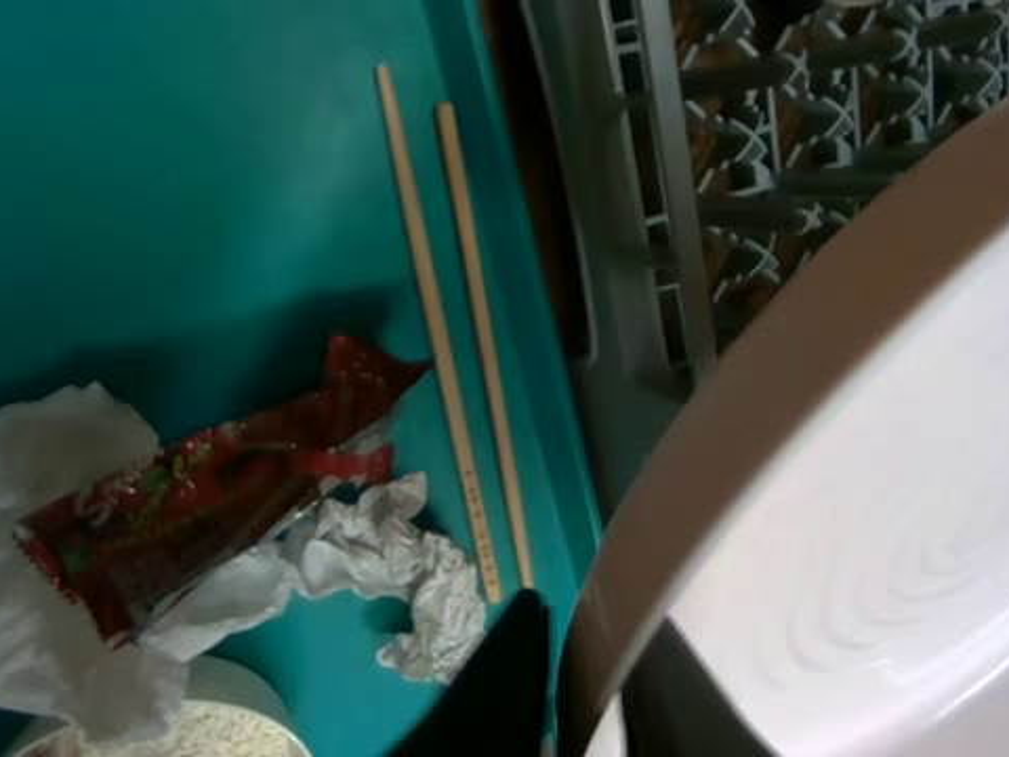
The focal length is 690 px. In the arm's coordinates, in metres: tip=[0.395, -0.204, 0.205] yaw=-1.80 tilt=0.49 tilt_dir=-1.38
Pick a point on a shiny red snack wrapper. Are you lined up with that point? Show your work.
Shiny red snack wrapper: at (125, 543)
Where the gripper would land: (367, 353)
Offset right in the picture ≈ -0.083 m
Offset up in the picture ≈ -0.051 m
Picture right, in the arm's axes = (cos(yaw), sin(yaw)) = (cos(-1.80), sin(-1.80)) = (-0.227, -0.974)
Picture up, in the arm's axes = (-sin(yaw), cos(yaw)) = (0.974, -0.227)
Move = offset right × picture right + offset up × picture up = -0.083 × (-0.227, -0.974) + (-0.051) × (0.974, -0.227) = (-0.031, 0.092) m
New position = tip + move = (0.395, -0.204) + (-0.031, 0.092) = (0.364, -0.112) m
Length of the move = √((-0.031)² + 0.092²) = 0.097 m
Lined up (within 0.02 m)? 0.097 ≥ 0.02, so no
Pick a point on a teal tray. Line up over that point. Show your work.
Teal tray: at (156, 217)
Where the gripper would land: (367, 353)
Offset right in the picture ≈ -0.065 m
Offset up in the picture ≈ 0.049 m
Picture right, in the arm's axes = (cos(yaw), sin(yaw)) = (cos(-1.80), sin(-1.80)) = (-0.227, -0.974)
Picture up, in the arm's axes = (-sin(yaw), cos(yaw)) = (0.974, -0.227)
Move = offset right × picture right + offset up × picture up = -0.065 × (-0.227, -0.974) + 0.049 × (0.974, -0.227) = (0.062, 0.052) m
New position = tip + move = (0.395, -0.204) + (0.062, 0.052) = (0.457, -0.152) m
Length of the move = √(0.062² + 0.052²) = 0.081 m
Lined up before the move (within 0.02 m)? 0.081 ≥ 0.02, so no
